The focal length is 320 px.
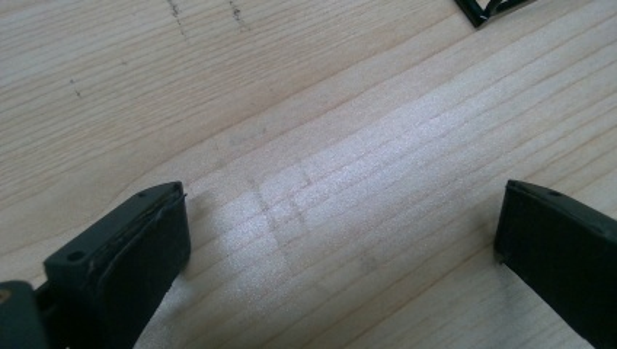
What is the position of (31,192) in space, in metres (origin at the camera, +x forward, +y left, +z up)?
(0.106, 0.094, -0.006)

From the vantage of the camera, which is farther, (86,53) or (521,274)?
(86,53)

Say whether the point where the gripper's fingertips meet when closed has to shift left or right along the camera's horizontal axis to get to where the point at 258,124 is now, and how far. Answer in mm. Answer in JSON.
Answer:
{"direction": "left", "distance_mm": 27}

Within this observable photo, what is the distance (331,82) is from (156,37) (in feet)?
0.226

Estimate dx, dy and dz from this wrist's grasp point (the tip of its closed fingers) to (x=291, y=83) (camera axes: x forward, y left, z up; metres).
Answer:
(0.000, 0.016, 0.040)

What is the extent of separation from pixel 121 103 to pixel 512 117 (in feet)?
0.455

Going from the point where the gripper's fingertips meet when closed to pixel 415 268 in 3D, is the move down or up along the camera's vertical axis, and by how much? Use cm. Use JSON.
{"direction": "down", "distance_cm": 2.2}

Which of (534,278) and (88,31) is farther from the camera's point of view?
(88,31)

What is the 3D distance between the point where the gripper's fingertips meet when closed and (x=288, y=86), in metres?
0.043

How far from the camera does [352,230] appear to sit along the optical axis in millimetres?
101

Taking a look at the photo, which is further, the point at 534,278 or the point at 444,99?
the point at 444,99

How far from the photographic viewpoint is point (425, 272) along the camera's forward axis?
0.319 ft

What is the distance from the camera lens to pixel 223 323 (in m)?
0.095

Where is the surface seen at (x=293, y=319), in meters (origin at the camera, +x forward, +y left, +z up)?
(0.095, 0.005, -0.044)

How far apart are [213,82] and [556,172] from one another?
122mm

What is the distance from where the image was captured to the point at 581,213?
0.064m

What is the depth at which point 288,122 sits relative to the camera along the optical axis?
110mm

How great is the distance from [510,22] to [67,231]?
17.3 centimetres

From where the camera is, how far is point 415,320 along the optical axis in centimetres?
9.4

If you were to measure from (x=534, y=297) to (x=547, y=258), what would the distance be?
3.4 cm

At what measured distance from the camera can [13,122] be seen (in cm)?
11.2

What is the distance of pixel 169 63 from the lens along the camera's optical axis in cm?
11.7

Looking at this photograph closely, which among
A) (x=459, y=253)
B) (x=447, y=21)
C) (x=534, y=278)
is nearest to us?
(x=534, y=278)

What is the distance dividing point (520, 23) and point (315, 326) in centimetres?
13.1

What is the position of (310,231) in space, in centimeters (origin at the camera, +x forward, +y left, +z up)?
(10.1, -0.1, -1.8)

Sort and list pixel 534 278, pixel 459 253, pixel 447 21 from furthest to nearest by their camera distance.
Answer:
pixel 447 21 → pixel 459 253 → pixel 534 278

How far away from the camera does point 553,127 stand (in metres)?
0.108
